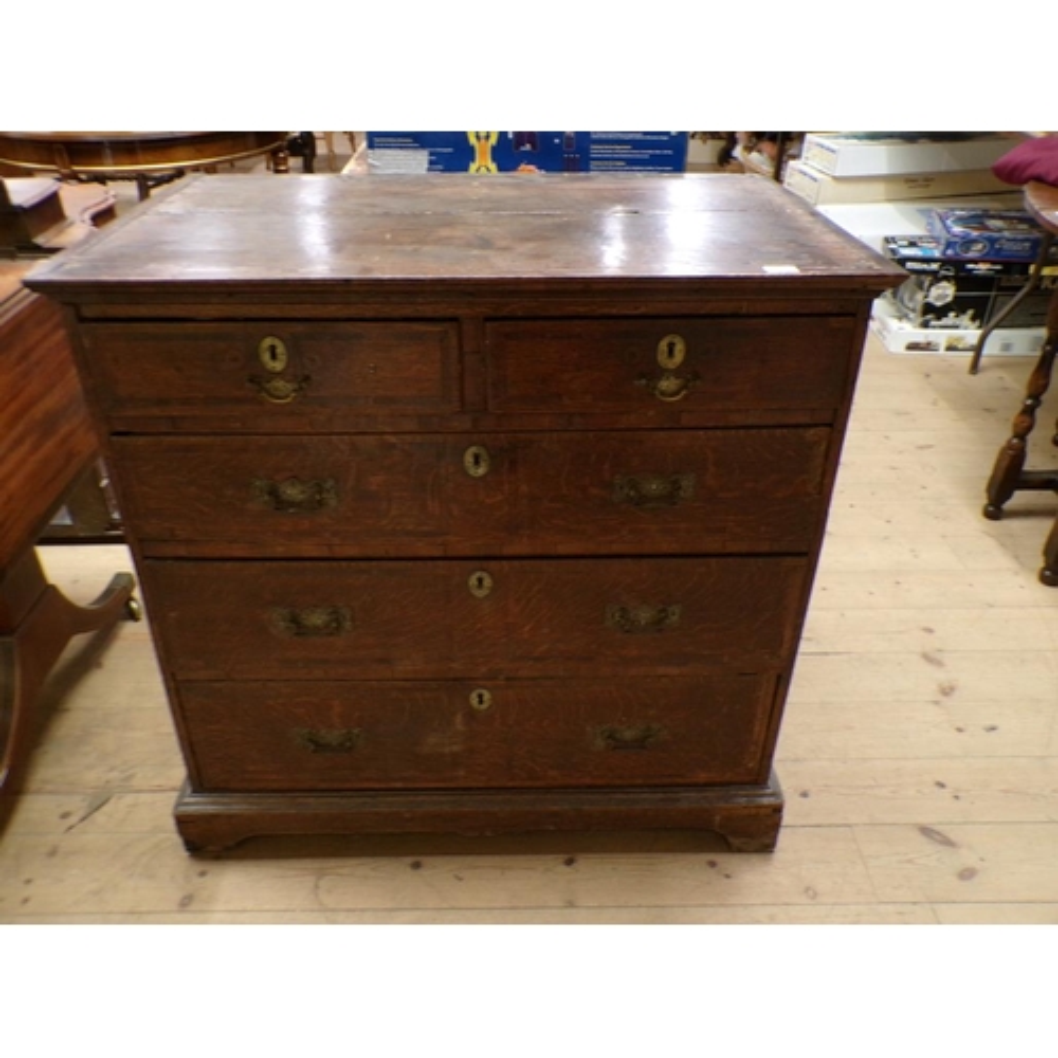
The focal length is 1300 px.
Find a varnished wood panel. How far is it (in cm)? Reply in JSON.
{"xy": [472, 238], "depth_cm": 151.6}
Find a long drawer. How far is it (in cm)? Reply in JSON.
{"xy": [475, 491], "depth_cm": 151.9}
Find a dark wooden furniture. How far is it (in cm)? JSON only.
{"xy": [477, 487], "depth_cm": 151.7}
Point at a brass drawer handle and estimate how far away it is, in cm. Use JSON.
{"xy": [297, 494], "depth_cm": 151.5}
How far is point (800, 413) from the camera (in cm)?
148.6
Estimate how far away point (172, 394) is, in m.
1.449
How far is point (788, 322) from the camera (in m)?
1.433
